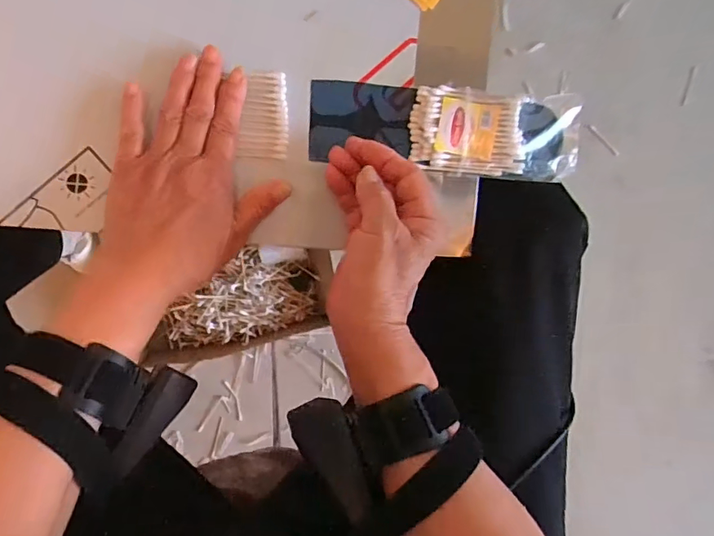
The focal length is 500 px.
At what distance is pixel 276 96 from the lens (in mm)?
363

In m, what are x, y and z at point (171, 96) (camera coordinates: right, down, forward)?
(-0.127, -0.117, 0.334)

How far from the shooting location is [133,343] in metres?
0.286

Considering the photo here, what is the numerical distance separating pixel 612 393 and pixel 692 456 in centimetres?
18.0

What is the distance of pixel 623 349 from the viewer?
1134 millimetres

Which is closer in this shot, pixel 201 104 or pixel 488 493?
pixel 488 493

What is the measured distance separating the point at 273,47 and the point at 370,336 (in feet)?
0.746

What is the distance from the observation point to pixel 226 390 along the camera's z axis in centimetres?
81.3

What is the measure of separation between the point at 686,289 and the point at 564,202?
2.682 feet

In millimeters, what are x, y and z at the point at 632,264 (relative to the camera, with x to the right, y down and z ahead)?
(610, -8, 1166)

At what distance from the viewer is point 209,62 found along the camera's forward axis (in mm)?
341

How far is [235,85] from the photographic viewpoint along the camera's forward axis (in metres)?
0.346

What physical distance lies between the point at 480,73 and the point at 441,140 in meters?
0.064

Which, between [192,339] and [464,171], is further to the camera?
[192,339]

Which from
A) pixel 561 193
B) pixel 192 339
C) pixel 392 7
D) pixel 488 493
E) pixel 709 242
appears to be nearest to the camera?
pixel 488 493

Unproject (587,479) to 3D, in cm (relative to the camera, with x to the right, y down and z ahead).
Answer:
(48.1, 44.2, 109.1)

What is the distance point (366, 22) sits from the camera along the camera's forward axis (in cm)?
37.4

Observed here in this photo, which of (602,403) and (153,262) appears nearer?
(153,262)

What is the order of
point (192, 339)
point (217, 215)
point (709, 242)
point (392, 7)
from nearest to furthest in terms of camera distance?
point (217, 215) < point (392, 7) < point (192, 339) < point (709, 242)

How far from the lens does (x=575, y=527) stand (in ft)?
3.771

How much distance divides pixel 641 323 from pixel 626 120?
0.425m

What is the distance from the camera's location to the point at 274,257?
784 mm

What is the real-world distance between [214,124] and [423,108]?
0.153m
